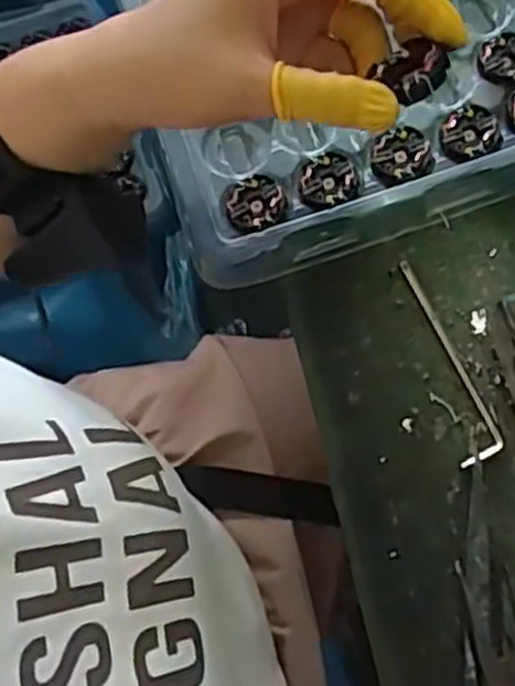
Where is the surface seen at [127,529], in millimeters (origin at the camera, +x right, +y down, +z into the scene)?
(-41, 58, 276)

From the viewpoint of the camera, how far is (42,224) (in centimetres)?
34.6

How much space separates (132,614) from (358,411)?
144 mm

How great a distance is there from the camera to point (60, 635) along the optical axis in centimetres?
24.9

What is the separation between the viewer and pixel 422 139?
392 millimetres

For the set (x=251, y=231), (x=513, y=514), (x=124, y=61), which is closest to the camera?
(x=124, y=61)

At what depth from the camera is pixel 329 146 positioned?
15.81 inches

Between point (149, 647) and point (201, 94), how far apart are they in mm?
184

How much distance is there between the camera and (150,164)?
0.69 m

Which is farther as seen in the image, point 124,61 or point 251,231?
point 251,231

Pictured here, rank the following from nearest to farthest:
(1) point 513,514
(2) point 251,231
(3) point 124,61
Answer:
(3) point 124,61
(1) point 513,514
(2) point 251,231

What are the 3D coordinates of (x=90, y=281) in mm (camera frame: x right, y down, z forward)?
(-162, -67, 799)

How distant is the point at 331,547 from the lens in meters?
0.55

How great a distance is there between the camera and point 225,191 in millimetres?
404

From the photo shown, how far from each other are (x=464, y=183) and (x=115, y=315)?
53.9 cm

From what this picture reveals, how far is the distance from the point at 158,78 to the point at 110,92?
0.072 ft

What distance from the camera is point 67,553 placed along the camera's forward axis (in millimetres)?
257

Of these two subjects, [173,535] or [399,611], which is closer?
[173,535]

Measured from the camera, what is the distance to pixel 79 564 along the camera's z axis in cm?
25.9

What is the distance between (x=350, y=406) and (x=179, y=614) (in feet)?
0.42

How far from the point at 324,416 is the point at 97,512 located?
137 millimetres

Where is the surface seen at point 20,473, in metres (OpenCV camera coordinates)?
(-0.071, 0.037, 0.258)
